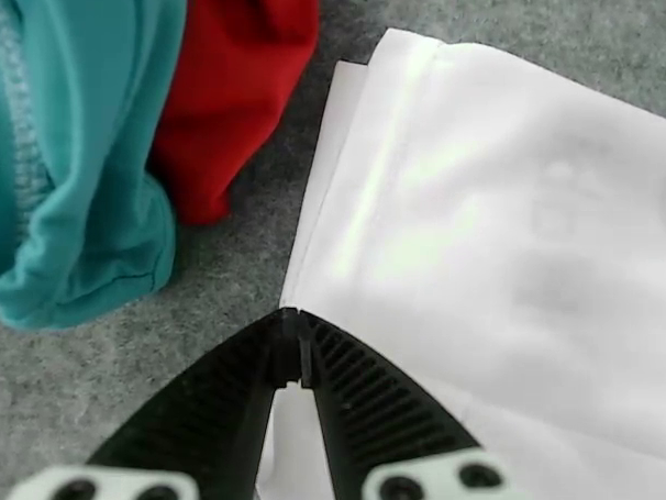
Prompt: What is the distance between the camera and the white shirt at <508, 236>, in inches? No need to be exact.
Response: 6 in from the camera.

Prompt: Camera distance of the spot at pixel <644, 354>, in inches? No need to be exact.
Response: 6 in from the camera.

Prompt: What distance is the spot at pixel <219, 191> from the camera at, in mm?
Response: About 151 mm from the camera.

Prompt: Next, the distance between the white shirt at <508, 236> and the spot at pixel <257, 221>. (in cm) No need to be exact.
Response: The distance is about 8 cm.

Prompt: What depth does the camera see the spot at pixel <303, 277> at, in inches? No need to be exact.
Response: Around 6 in.

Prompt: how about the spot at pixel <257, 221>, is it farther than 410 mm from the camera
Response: No

